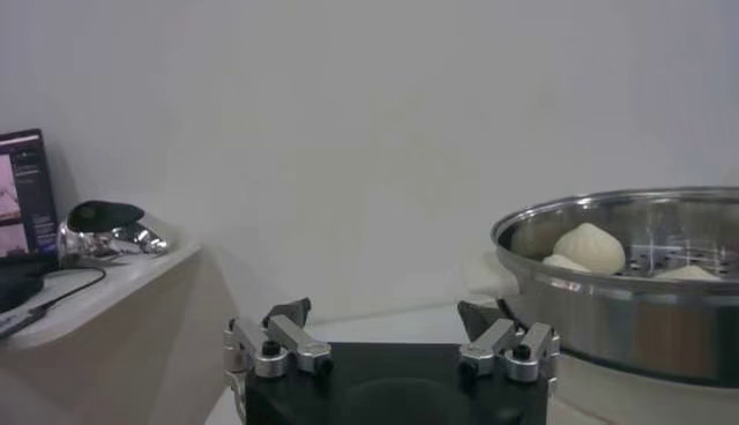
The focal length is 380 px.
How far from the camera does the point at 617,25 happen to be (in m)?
0.618

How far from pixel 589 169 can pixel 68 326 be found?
78.8 centimetres

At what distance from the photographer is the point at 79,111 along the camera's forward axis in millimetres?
680

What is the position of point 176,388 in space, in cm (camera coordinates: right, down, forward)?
(-40.6, 36.2, 78.2)

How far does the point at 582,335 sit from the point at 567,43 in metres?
0.539

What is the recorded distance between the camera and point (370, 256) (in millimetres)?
713

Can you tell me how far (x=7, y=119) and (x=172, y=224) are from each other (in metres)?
0.350

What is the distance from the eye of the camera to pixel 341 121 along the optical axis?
667mm

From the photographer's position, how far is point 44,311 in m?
0.432

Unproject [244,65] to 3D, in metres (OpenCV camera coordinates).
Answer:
(-0.220, -0.257, 0.655)

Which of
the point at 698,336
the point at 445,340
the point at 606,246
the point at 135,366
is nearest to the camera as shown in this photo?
the point at 698,336

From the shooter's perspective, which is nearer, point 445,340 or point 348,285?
point 445,340

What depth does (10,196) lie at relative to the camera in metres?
0.671

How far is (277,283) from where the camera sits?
72.9 centimetres

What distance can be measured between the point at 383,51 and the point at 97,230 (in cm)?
56.2

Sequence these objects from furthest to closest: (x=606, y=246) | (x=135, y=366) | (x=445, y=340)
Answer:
(x=135, y=366) > (x=445, y=340) > (x=606, y=246)

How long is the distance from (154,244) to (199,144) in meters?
0.190

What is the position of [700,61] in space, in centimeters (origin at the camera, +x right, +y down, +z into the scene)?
(54.4, -25.1, 62.2)

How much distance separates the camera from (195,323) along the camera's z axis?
751mm

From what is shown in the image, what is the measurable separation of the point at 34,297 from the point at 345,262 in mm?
461

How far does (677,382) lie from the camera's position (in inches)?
9.61

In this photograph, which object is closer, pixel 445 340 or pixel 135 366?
pixel 445 340

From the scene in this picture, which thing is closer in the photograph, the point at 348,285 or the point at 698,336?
the point at 698,336
